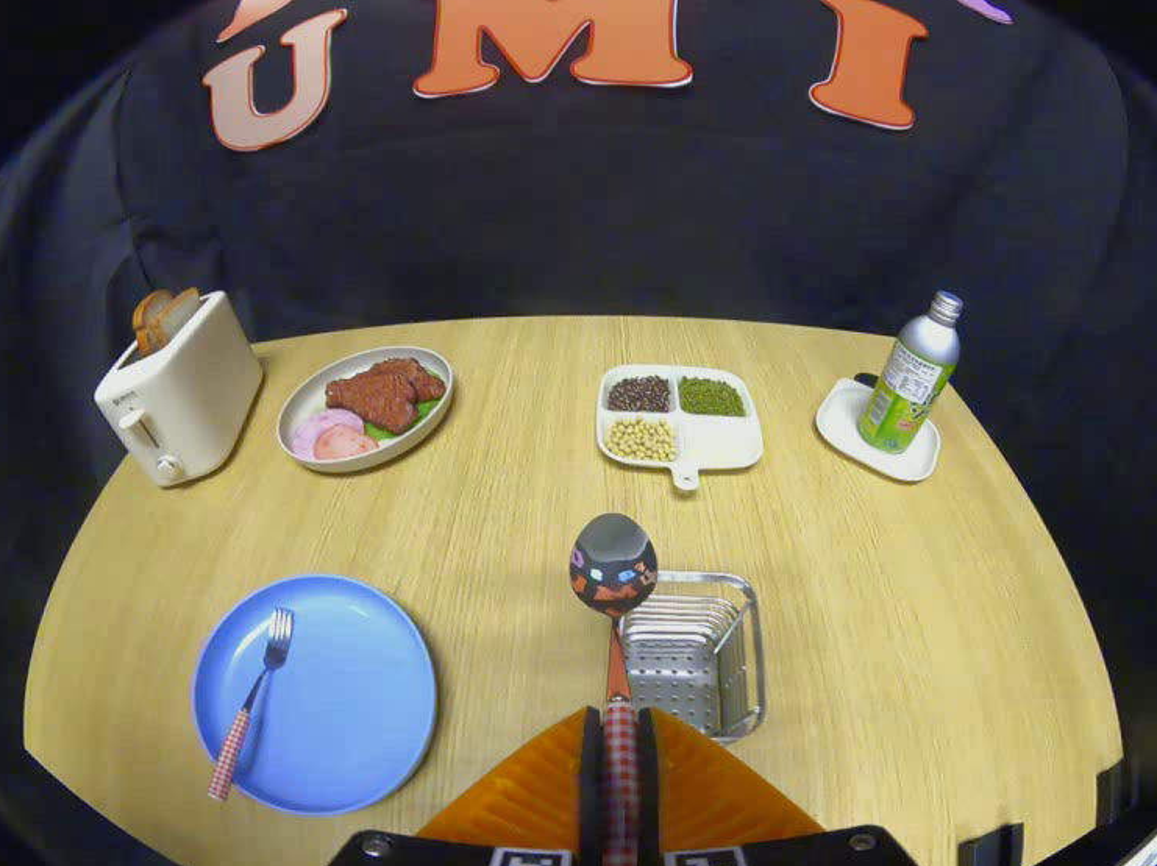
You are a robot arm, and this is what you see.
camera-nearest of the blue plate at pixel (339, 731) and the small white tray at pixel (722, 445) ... blue plate
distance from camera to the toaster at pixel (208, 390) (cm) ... 39
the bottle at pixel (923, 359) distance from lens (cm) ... 34
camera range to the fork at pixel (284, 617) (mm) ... 317
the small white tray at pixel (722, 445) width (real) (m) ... 0.15
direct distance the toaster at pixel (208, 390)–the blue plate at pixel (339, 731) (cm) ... 41
